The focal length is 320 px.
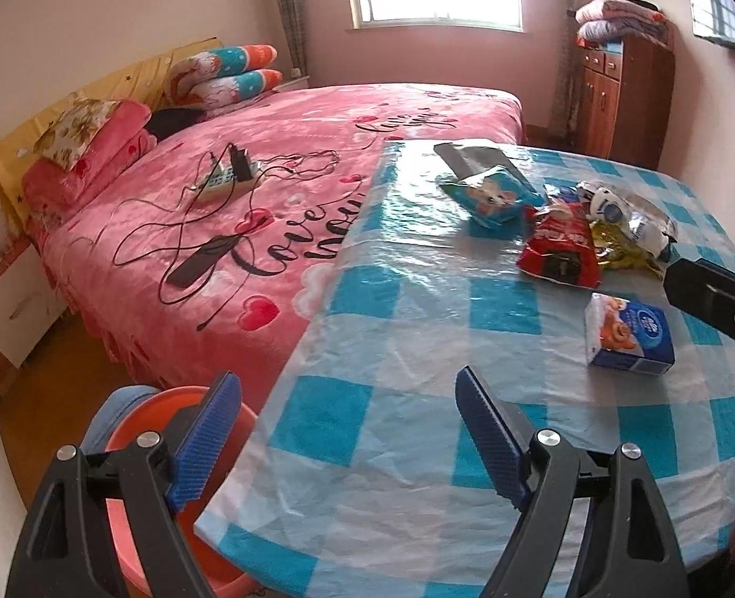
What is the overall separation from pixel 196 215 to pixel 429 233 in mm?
542

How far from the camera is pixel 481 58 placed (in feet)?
6.056

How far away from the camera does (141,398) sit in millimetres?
332

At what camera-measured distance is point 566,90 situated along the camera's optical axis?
1662 mm

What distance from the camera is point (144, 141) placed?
115.2 cm

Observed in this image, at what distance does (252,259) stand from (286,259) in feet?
0.187

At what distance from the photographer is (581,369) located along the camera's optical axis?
0.183 metres

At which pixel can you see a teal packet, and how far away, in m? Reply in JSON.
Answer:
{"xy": [496, 198], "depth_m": 0.287}

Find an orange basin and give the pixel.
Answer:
(216, 480)

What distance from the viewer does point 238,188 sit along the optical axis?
0.647 m

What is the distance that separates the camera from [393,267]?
27.4cm

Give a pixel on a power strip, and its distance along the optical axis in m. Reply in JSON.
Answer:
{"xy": [225, 182], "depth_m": 0.657}

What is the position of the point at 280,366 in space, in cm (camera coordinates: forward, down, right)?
(32.2, 7.1, -9.0)

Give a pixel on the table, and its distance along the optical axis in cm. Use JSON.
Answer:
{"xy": [405, 365], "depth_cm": 20.6}

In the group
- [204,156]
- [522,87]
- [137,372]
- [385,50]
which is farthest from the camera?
[385,50]

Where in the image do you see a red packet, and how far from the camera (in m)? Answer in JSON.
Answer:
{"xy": [559, 252], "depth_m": 0.236}

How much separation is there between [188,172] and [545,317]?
1027 mm

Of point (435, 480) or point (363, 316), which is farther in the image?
point (363, 316)

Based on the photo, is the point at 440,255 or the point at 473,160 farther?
the point at 473,160

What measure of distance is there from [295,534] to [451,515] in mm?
83

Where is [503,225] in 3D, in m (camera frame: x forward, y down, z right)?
(0.302, -0.073, 0.140)

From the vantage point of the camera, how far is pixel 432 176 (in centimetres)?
39.0

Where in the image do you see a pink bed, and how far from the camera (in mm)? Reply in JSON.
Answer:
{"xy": [300, 166], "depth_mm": 708}
